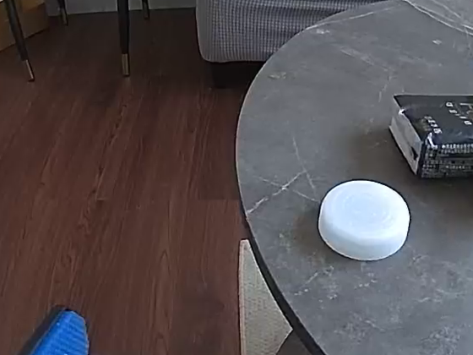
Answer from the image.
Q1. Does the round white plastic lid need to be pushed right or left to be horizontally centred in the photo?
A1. left

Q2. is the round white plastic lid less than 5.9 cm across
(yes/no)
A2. yes

